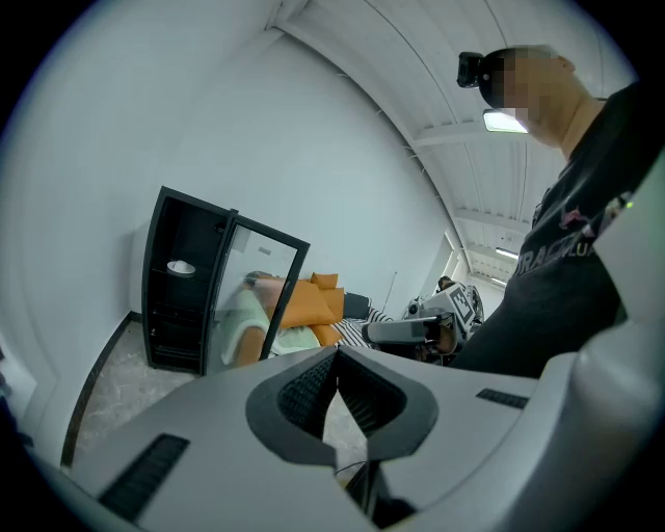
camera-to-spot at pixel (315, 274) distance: 1.48 m
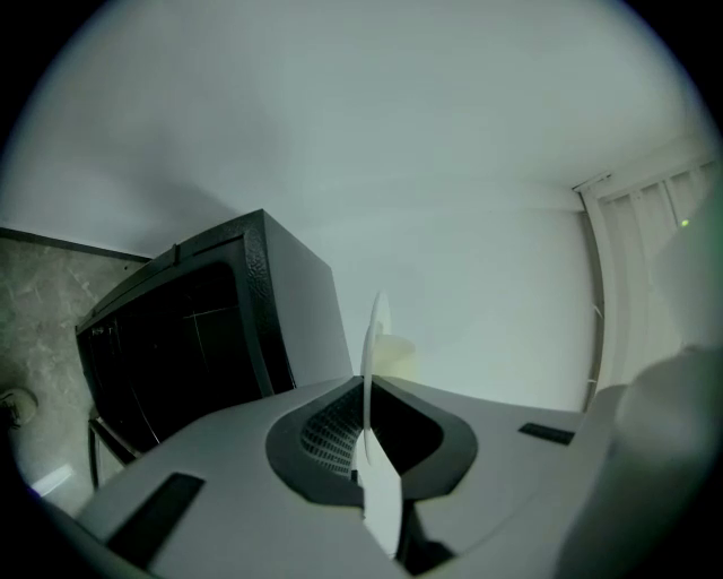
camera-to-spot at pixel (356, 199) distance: 0.56 m
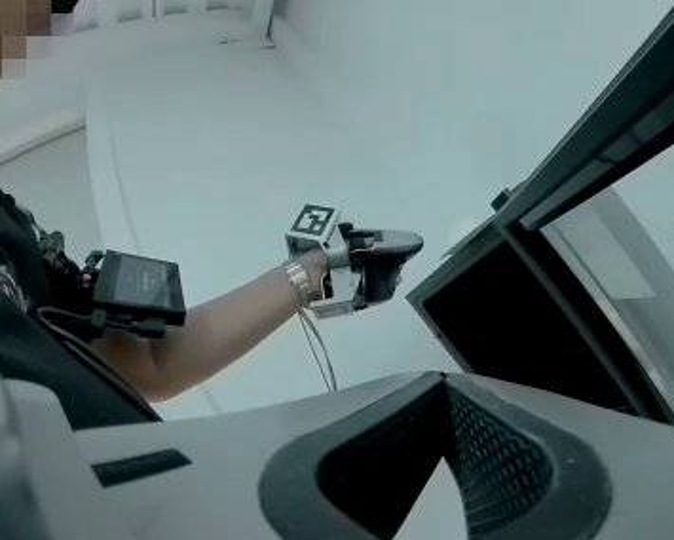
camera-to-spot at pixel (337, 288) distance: 0.43 m
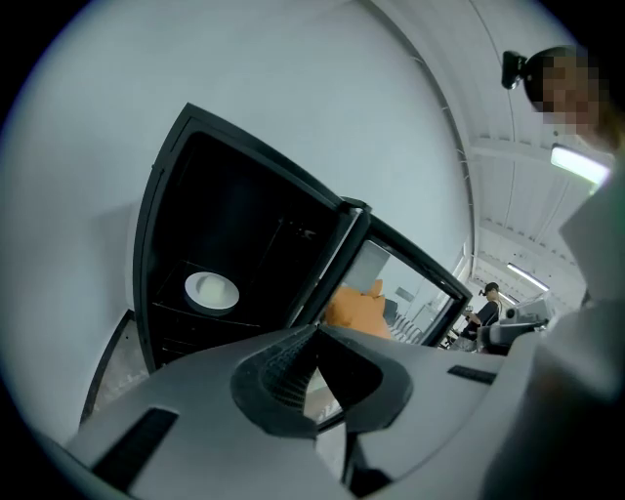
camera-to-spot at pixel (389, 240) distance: 0.28 m
